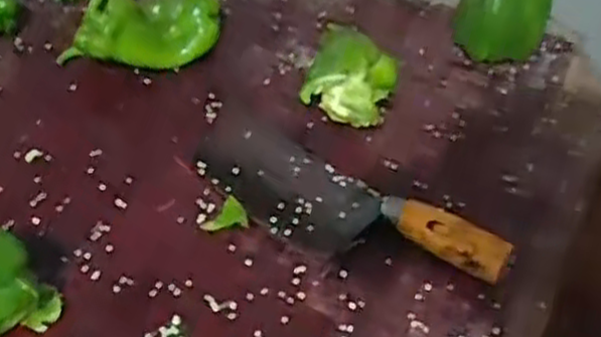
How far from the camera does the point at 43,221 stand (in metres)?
0.590

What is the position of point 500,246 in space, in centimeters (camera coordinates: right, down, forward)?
(13.8, 5.4, 57.0)

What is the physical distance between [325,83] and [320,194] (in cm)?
10.0

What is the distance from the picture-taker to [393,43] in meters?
0.885

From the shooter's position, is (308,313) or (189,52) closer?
(308,313)

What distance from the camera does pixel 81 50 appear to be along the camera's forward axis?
2.296 feet

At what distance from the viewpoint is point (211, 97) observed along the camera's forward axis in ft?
2.275

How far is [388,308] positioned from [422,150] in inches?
6.49

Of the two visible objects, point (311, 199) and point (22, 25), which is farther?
point (22, 25)

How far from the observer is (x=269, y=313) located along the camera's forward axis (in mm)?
545

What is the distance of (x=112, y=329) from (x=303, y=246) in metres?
0.145

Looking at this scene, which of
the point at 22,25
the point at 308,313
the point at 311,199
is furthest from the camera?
the point at 22,25

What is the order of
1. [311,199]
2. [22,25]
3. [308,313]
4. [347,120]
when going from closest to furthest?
[308,313], [311,199], [347,120], [22,25]

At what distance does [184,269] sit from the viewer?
56.7 cm

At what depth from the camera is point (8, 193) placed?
605mm

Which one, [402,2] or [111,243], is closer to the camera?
[111,243]

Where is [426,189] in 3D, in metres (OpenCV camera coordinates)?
(0.104, 0.017, 0.675)

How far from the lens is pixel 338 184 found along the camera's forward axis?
61.9 cm

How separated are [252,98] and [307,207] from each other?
14.5cm

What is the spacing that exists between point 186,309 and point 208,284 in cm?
2.6

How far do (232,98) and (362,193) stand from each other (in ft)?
0.511

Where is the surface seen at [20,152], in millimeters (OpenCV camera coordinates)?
(-226, -13, 639)

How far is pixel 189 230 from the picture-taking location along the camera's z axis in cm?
59.6
